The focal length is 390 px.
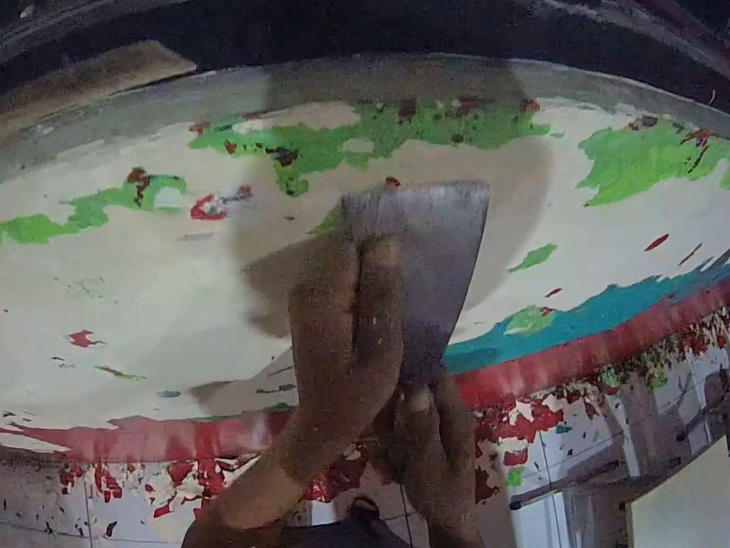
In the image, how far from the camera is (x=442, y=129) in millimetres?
154

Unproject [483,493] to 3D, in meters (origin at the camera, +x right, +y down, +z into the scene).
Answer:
(0.464, 0.791, 1.236)

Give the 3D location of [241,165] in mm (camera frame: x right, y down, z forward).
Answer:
(-48, -43, 146)

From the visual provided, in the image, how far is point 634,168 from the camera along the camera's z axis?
0.212 m

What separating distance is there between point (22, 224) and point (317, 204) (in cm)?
14.2

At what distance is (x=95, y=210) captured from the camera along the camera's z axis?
0.137 metres

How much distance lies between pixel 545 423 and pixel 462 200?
1501 mm

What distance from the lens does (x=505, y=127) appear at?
0.524ft

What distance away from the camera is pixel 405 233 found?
0.617ft

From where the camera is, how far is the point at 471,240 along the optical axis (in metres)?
0.197

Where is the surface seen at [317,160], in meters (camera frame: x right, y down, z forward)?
(-0.019, -0.046, 0.155)

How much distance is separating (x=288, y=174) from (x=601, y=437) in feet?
5.807

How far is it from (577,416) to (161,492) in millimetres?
1641

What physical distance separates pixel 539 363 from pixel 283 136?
5.152 feet

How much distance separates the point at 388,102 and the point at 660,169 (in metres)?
0.224

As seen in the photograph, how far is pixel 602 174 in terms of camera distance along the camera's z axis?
8.24 inches

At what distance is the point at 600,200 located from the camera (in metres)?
0.238

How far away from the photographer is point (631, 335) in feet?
5.042
